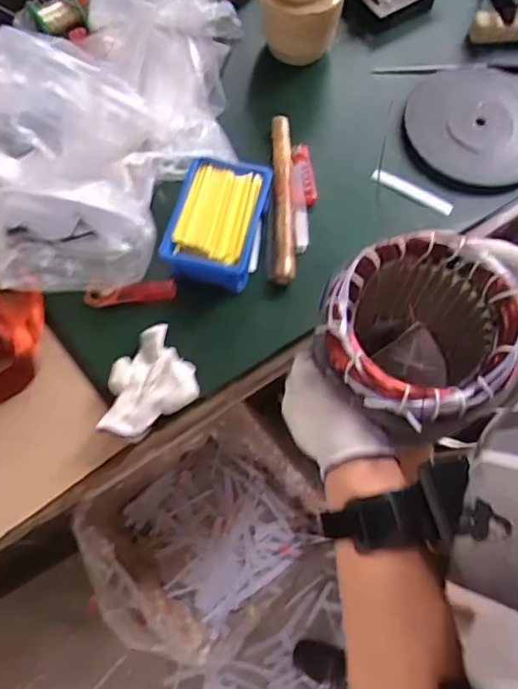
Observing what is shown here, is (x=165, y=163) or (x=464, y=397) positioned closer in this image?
(x=464, y=397)

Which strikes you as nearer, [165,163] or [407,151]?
[165,163]

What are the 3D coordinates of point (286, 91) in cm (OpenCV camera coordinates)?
(4.2, -37.9, 86.3)

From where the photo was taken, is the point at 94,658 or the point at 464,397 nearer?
the point at 464,397

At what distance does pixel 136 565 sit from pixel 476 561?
921mm

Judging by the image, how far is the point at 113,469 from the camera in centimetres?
61.0

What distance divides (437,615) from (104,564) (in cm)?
91.7

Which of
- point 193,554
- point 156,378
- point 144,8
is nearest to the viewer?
point 156,378

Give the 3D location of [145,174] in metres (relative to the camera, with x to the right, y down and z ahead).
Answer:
(-0.136, -0.202, 0.689)

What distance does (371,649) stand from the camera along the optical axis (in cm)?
31.6

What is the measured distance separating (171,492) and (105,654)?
416 millimetres

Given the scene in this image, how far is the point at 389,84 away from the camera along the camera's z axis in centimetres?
86.6

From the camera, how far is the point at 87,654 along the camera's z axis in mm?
1269

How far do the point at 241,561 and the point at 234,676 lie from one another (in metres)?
0.294

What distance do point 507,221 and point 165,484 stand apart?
86.3 centimetres

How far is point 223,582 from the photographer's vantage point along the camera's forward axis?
45.27 inches

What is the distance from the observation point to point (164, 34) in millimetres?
800

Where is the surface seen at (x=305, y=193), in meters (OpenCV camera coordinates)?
(0.059, -0.193, 0.732)

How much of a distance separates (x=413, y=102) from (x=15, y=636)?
1.339 meters

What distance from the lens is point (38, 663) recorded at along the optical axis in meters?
1.240

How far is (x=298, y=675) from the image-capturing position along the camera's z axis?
121.4cm

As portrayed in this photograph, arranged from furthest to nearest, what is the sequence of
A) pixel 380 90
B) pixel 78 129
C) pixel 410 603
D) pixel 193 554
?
1. pixel 193 554
2. pixel 380 90
3. pixel 78 129
4. pixel 410 603

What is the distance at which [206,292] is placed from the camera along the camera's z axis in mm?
694
